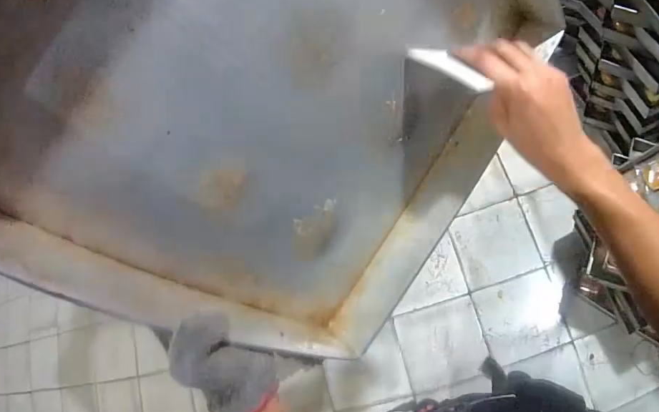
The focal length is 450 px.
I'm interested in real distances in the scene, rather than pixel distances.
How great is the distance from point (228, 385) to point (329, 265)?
0.573ft

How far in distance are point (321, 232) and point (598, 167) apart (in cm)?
26.4

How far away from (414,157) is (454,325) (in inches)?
46.29

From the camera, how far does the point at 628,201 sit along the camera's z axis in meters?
0.331

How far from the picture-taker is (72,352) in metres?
1.984

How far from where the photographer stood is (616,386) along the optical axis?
1.181m

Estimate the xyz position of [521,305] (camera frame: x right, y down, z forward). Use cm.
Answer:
(66.7, 35.5, 144.0)

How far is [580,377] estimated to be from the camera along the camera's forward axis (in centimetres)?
125.5

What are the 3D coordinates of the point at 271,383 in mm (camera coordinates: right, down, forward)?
(-51, 149, 354)

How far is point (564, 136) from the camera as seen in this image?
34.7 cm

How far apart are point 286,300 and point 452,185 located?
210mm

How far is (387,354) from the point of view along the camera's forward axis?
1.461 metres

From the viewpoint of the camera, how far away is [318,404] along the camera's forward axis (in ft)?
5.071

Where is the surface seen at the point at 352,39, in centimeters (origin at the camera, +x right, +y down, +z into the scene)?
(1.7, -13.6, 34.8)

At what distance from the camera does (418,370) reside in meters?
1.491

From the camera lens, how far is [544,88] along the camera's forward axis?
34.8cm
